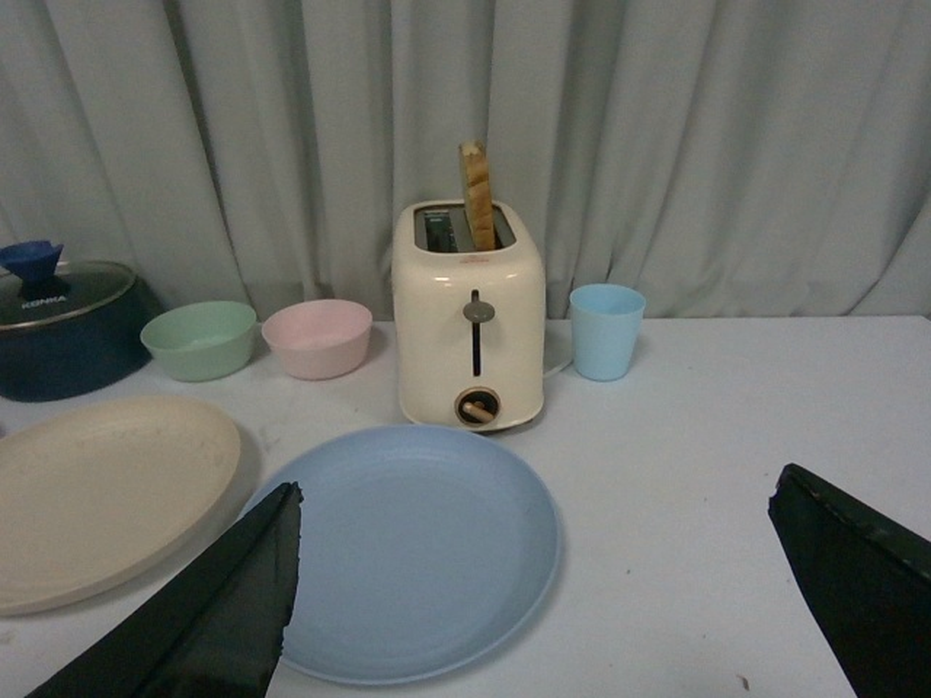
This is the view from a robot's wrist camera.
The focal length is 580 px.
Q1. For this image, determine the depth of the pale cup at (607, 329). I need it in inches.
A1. 22.9 in

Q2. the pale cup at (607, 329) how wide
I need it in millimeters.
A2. 67 mm

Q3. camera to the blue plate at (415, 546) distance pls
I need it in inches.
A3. 16.5 in

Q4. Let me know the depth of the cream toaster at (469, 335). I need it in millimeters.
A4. 473 mm

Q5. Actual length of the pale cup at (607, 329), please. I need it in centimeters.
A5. 10.7 cm

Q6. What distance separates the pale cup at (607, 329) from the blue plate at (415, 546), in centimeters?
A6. 29.2 cm

